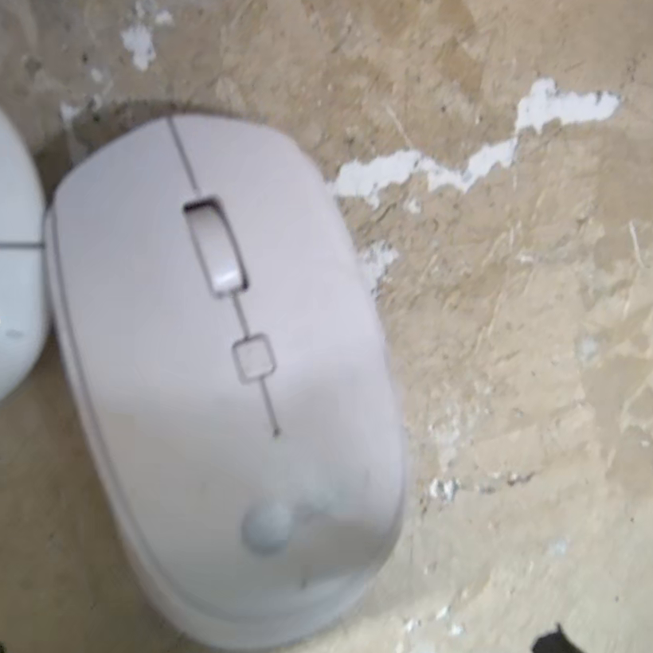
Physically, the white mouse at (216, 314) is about 9.3 centimeters in length.
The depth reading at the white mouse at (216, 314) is 8.9 centimeters.
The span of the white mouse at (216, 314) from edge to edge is 5.5 centimeters.
